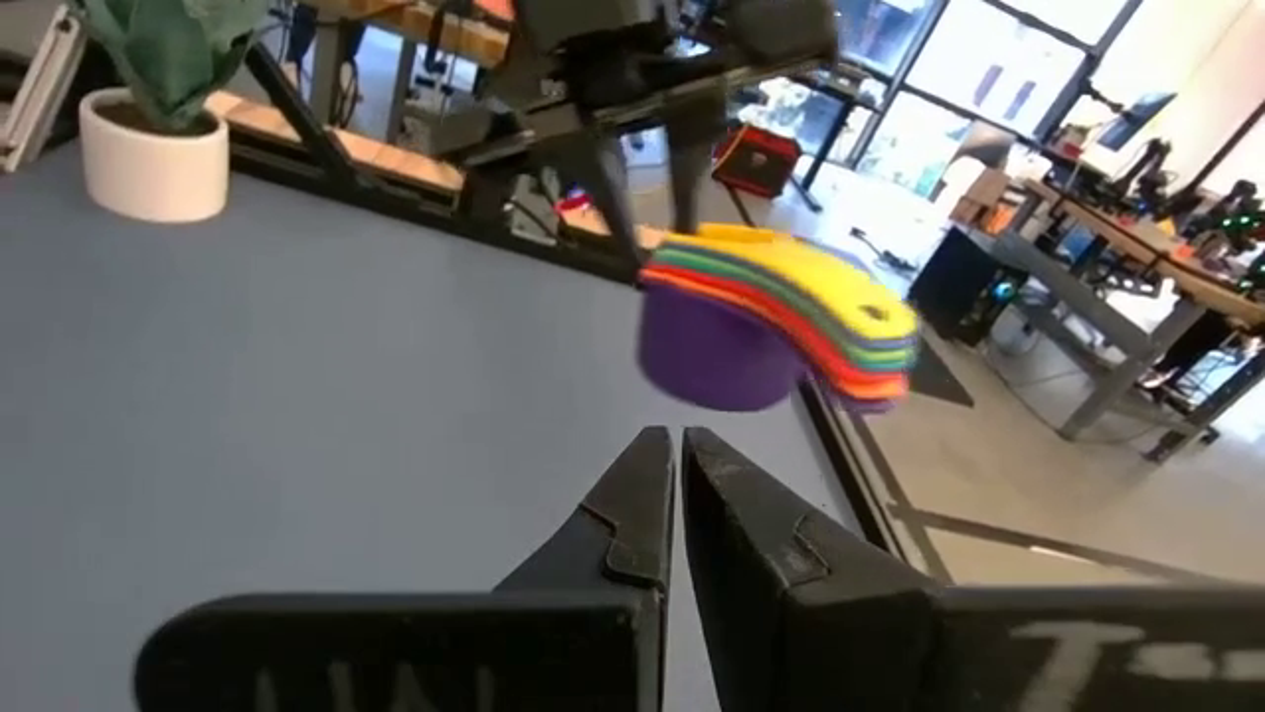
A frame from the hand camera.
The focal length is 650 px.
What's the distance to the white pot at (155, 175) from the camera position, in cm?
50.2cm
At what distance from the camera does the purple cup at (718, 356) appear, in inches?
11.1in
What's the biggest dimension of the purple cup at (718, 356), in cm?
7.3cm
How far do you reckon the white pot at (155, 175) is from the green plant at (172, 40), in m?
0.107m
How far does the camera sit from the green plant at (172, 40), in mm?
454mm
